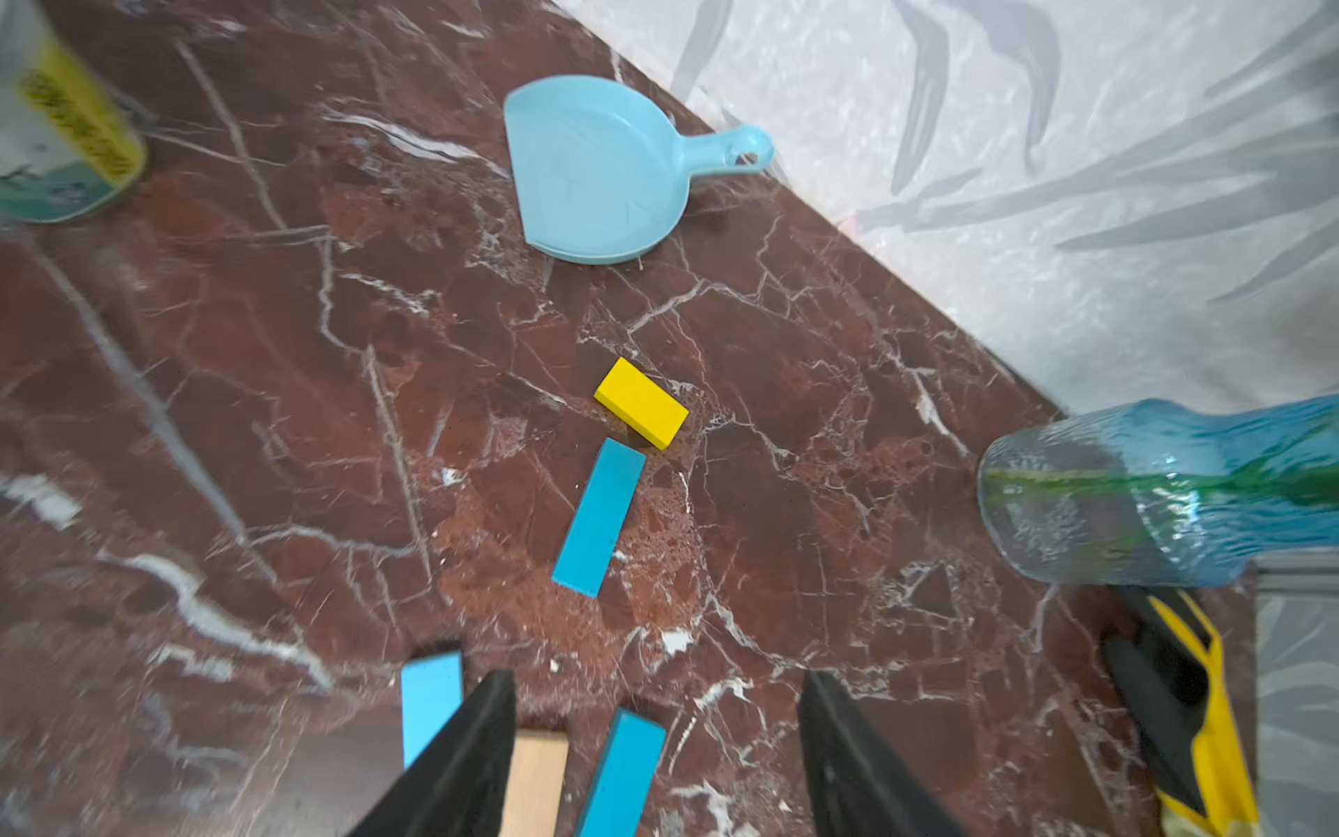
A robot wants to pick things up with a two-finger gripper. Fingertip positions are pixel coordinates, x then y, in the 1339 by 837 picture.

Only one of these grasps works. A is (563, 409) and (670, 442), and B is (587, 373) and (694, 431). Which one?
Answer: B

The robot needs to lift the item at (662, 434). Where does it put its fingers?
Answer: [[587, 386], [689, 427]]

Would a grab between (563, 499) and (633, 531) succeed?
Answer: Yes

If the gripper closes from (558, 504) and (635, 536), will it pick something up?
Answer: Yes

